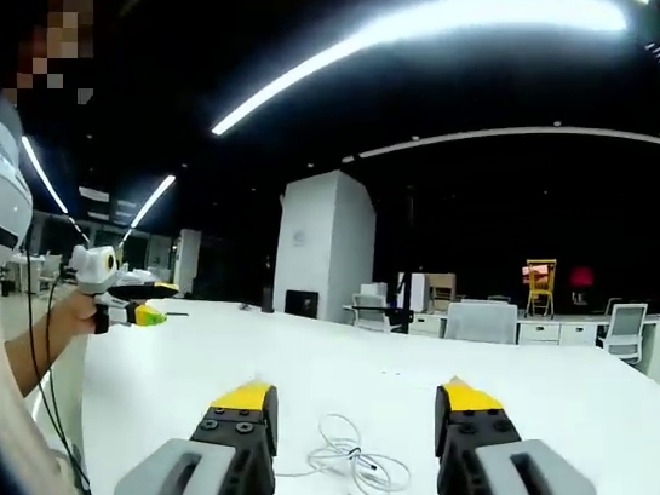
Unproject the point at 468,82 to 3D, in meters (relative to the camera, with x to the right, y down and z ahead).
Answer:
(1.120, -1.434, 1.615)

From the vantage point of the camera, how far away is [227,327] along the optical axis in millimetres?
936

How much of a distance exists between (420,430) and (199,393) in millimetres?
349

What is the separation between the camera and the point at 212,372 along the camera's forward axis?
44.2cm

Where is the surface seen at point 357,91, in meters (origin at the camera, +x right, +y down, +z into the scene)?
(0.220, -1.441, 2.035)

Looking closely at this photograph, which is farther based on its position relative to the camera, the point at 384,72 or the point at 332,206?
the point at 332,206

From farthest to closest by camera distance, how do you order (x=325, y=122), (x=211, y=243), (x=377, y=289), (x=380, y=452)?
(x=211, y=243) → (x=377, y=289) → (x=325, y=122) → (x=380, y=452)

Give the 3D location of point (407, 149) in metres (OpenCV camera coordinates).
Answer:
(0.886, -1.167, 2.766)

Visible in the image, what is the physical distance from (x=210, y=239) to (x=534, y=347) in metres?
5.410

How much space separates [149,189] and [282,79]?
3.895m

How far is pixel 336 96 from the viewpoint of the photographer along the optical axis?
2125mm

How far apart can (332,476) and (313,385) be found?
0.277 meters

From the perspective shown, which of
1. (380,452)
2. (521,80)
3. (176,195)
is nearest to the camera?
(380,452)

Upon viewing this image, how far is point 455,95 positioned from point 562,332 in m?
2.290

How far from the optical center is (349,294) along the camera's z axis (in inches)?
131.30

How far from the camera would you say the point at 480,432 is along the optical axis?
54 mm

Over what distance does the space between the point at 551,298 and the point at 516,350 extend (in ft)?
6.243

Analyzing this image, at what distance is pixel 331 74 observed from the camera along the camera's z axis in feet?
6.106

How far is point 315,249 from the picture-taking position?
3204 mm

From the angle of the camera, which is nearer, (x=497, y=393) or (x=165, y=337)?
(x=497, y=393)

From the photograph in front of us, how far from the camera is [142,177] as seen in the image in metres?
3.585

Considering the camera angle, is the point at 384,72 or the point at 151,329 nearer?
the point at 151,329

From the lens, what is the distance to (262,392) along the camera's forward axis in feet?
0.309
